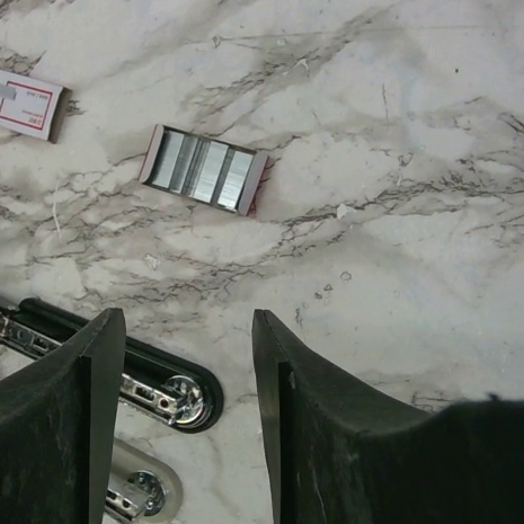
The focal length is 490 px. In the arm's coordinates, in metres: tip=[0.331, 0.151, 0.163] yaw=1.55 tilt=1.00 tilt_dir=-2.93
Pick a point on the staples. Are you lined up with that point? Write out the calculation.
Staples: pixel (204, 169)
Where the gripper would land if lowered vertically: (283, 309)
Gap right in the picture: about -0.045 m
Gap up in the picture: about 0.085 m
Picture right, in the arm's axes = (cos(yaw), sin(yaw)) = (cos(1.55), sin(1.55)) = (0.021, 1.000)
Picture up, in the arm's axes = (-sin(yaw), cos(yaw)) = (-1.000, 0.021)
Move = gap right * picture right + gap up * picture up = -0.045 * (0.021, 1.000) + 0.085 * (-1.000, 0.021) = (-0.086, -0.043) m
Target = tip + move = (0.331, 0.151) + (-0.086, -0.043) = (0.245, 0.108) m
Distance to move = sqrt((-0.086)^2 + (-0.043)^2) = 0.096 m
Lined up (within 0.02 m)? 0.096 >= 0.02, so no
